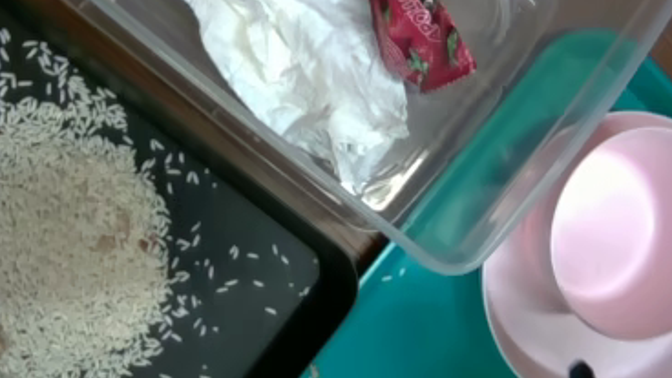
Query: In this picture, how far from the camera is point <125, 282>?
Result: I'd estimate 312 mm.
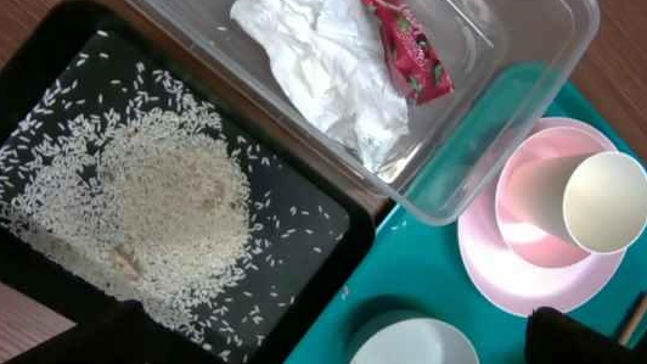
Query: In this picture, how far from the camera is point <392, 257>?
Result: I'd estimate 353 mm.
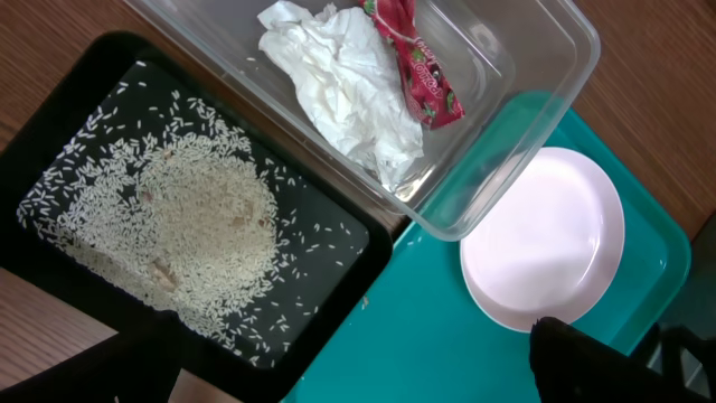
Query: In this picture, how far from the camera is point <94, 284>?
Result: I'd estimate 297 mm.
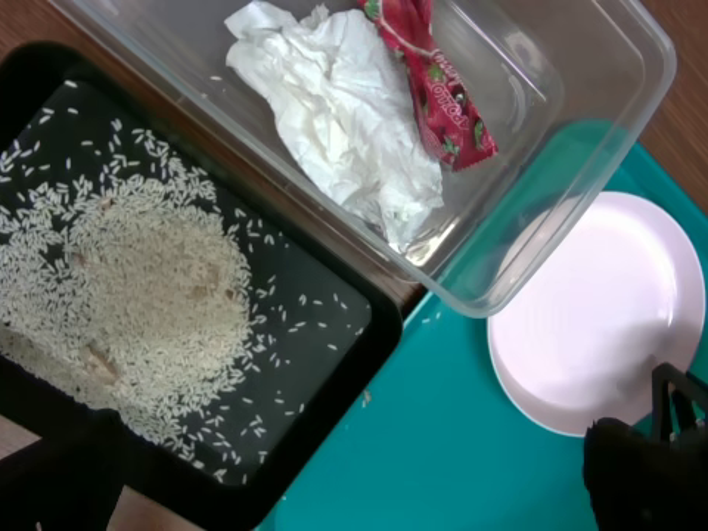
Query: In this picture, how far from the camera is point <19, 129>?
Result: I'd estimate 286 mm.
